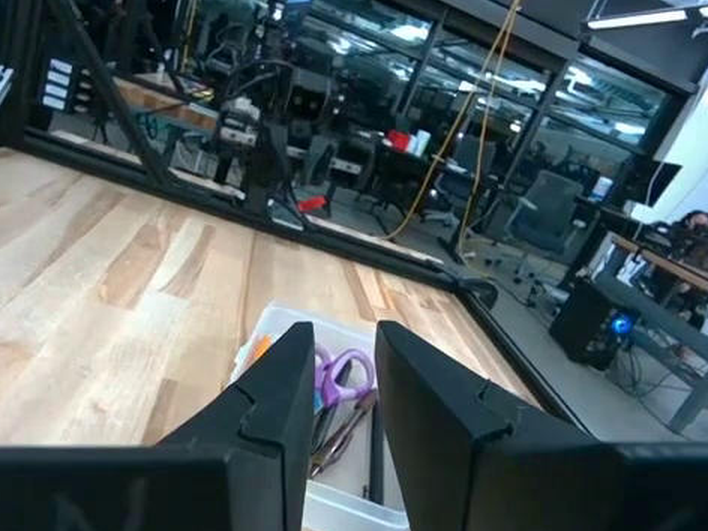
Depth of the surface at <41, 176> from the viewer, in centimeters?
Approx. 60.8 cm.
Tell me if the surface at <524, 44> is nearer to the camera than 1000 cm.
Yes.
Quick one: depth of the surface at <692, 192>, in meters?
Approx. 4.189 m.
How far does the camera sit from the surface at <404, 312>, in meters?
Approx. 0.674 m.
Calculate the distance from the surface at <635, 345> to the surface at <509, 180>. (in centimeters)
Approx. 177.5 cm.
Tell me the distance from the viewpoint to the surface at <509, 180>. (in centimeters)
Approx. 452.3 cm.
